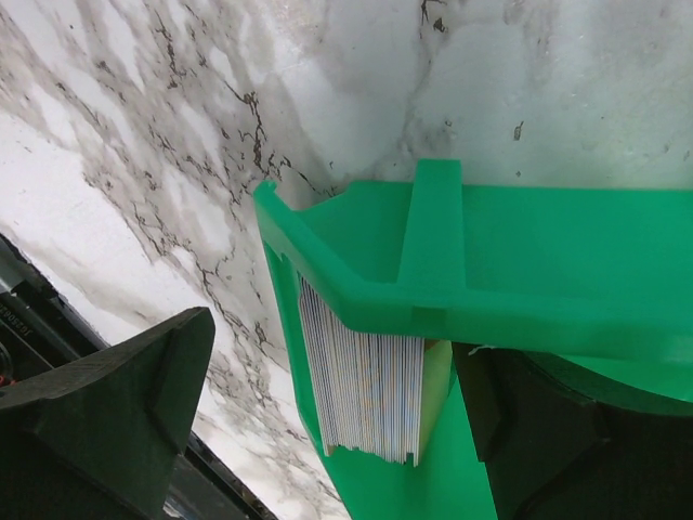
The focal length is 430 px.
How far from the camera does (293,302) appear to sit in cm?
13.0

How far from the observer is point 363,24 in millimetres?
126

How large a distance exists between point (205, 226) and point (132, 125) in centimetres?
4.8

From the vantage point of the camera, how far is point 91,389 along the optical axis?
80 millimetres

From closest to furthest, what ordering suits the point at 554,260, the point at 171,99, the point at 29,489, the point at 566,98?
the point at 29,489 → the point at 554,260 → the point at 566,98 → the point at 171,99

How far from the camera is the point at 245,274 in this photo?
194 mm

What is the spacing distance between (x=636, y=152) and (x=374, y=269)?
9.7 cm

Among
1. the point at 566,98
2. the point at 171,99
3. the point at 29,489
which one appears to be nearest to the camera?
the point at 29,489

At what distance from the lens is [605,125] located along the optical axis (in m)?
0.129

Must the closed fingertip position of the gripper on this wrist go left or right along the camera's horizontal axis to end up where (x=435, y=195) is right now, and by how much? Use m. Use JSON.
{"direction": "right", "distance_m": 0.032}

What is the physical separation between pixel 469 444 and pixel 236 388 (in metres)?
0.138

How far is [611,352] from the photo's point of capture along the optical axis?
0.267ft

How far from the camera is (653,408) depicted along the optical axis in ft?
0.210

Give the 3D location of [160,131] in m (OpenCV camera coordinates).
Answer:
(-0.072, -0.051, 0.159)

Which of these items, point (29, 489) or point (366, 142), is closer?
point (29, 489)

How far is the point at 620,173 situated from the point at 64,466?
0.165 metres

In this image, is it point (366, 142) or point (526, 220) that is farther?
point (366, 142)

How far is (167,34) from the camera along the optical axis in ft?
0.453

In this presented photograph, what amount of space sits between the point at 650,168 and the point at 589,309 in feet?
0.271

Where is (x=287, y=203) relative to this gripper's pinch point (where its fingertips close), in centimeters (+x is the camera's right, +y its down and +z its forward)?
(-1.8, -4.3, 1.8)

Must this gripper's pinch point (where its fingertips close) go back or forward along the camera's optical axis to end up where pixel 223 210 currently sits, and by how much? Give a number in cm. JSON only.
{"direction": "forward", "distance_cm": 2.6}

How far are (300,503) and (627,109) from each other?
0.325m

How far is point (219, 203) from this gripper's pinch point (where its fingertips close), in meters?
0.069

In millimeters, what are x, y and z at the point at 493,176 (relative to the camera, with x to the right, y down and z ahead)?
(49, -31, 145)

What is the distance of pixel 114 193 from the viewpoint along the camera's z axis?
181 millimetres

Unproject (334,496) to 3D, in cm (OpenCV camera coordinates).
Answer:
(-1.2, 16.8, 30.6)

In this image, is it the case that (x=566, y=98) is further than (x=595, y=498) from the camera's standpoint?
Yes
